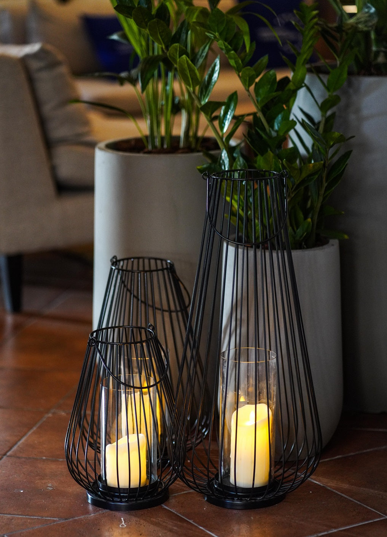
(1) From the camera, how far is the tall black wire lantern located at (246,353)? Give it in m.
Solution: Approximately 1.895 m.
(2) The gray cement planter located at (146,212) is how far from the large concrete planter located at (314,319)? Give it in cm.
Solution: roughly 41.0 cm
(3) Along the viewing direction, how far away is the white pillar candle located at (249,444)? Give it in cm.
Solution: Estimated at 183.3 cm.
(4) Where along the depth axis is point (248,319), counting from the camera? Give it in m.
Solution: Looks like 1.963 m.
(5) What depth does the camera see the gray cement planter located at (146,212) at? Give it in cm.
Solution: Approximately 211.6 cm.
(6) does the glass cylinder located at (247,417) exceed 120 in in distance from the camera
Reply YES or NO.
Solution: NO
